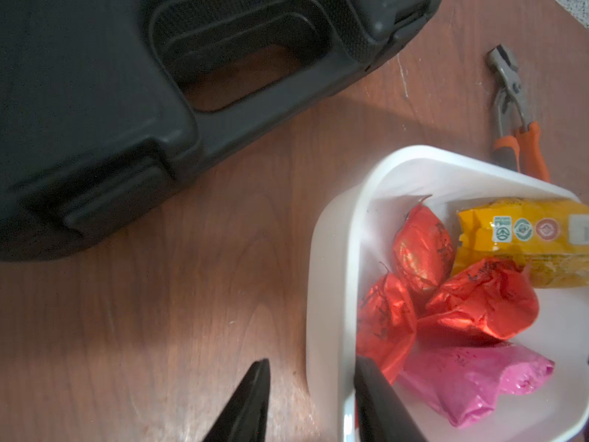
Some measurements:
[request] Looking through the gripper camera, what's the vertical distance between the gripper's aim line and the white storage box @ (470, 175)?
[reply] up: 4.9 centimeters
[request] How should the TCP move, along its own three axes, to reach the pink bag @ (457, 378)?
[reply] right: 8.0 centimeters, then down: 4.5 centimeters, then forward: 2.5 centimeters
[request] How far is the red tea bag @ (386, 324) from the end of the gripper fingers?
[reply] 7.0 centimeters
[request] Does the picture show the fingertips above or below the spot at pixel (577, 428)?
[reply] above
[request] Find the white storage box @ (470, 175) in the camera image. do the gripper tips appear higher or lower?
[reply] lower
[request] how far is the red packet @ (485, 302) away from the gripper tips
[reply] 12.8 centimeters
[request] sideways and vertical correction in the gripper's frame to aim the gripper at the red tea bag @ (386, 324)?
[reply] right: 4.4 centimeters, then down: 3.0 centimeters
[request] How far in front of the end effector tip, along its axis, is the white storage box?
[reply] 7.4 centimeters
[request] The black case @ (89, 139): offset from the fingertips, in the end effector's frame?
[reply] left: 6.2 centimeters, then up: 7.7 centimeters, then forward: 0.9 centimeters
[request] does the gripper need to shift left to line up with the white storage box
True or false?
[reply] false
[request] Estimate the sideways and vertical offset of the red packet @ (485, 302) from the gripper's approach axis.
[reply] right: 11.0 centimeters, then down: 2.5 centimeters
